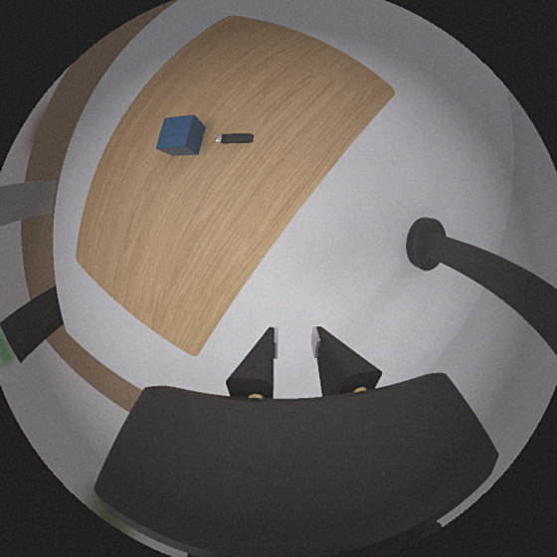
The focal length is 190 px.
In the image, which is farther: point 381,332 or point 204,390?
point 204,390

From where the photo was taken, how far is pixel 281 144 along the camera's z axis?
0.196 metres

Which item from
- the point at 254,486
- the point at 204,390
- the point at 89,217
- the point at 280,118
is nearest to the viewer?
the point at 254,486

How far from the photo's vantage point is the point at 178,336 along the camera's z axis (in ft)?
0.975

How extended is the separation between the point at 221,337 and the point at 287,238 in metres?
0.200

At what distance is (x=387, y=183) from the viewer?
0.703ft

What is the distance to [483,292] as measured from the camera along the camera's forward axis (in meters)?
0.282

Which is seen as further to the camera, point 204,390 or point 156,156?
point 204,390

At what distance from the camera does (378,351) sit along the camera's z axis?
1.066ft

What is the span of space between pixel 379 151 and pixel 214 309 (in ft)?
1.148

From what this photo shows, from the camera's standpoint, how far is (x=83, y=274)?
24.9 centimetres

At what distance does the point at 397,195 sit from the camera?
0.220 m

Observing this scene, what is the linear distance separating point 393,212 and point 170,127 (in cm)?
32.5

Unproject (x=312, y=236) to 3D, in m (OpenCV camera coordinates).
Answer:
(0.046, -0.057, 0.242)

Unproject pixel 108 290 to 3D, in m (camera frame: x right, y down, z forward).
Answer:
(-0.342, 0.025, 0.262)

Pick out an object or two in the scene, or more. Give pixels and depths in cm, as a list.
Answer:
- plug [236,138]: 18.5 cm
- block [181,135]: 14.9 cm

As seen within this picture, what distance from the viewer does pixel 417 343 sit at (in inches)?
12.90

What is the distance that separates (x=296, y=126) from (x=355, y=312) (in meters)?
0.295
